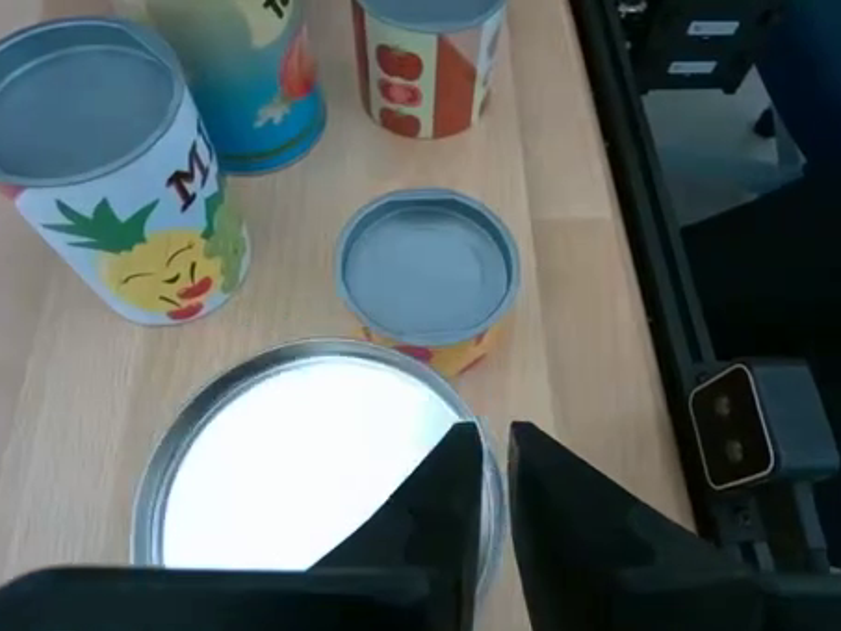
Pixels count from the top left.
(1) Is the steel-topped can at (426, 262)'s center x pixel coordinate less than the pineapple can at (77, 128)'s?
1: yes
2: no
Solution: 2
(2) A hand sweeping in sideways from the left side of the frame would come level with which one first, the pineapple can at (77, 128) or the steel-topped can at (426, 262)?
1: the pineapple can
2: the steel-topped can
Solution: 1
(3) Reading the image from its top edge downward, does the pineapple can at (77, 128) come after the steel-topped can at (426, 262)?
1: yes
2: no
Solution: 2
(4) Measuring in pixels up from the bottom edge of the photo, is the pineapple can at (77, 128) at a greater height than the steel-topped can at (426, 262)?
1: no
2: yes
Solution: 2
